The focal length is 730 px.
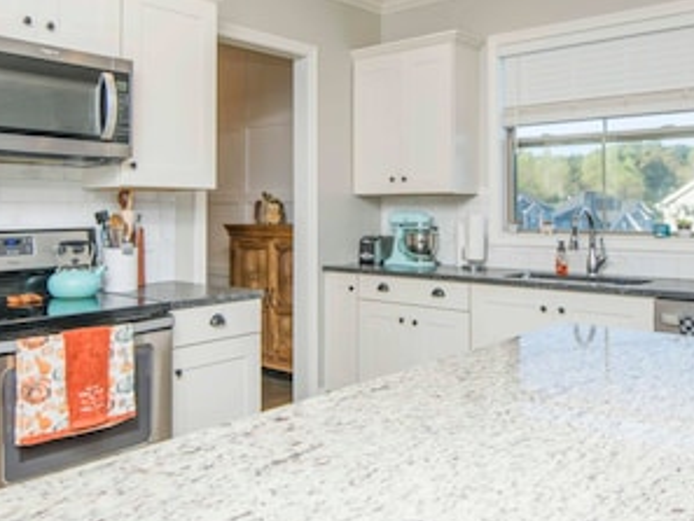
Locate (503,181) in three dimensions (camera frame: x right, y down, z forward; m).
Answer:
(0.92, -0.48, 4.39)

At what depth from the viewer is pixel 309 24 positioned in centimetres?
431

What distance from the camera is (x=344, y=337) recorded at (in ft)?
14.5

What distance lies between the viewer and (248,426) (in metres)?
1.23

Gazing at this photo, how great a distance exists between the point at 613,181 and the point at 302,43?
1.92 meters

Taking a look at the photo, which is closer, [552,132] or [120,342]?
[120,342]

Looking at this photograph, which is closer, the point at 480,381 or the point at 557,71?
the point at 480,381

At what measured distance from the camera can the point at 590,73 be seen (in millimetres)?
4047

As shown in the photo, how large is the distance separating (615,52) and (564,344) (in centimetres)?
263

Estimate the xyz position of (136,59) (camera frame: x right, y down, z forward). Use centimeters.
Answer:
(-90, -86, 298)

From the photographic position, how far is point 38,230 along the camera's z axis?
2.95m

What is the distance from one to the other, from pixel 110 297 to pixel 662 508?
96.3 inches

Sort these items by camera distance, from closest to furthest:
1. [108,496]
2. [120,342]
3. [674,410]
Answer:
[108,496] < [674,410] < [120,342]

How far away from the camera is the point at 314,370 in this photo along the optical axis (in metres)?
4.44

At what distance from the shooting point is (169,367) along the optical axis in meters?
2.80

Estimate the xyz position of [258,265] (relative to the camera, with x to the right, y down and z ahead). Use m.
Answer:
(-0.66, 0.02, 5.27)

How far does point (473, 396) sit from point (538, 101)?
320cm

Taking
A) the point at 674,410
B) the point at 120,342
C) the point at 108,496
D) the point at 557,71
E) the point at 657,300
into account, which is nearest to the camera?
the point at 108,496

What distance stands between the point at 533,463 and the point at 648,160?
3.27 m

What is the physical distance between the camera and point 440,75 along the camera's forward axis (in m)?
4.21

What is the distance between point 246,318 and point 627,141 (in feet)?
7.53

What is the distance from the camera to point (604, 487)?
98 centimetres
